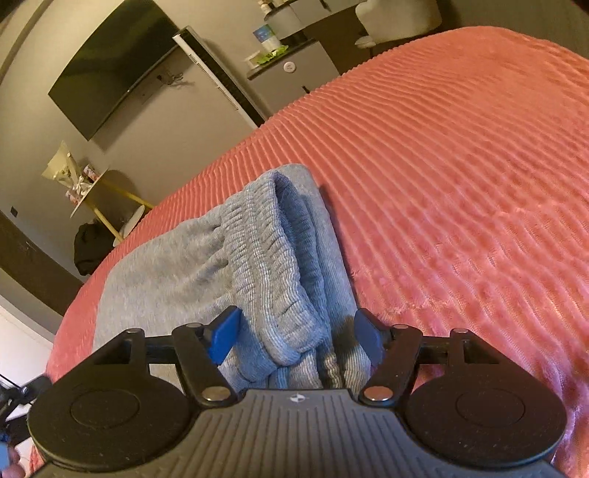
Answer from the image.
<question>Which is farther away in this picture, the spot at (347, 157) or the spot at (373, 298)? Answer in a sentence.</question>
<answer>The spot at (347, 157) is the farther one.</answer>
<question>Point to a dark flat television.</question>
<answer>(113, 70)</answer>
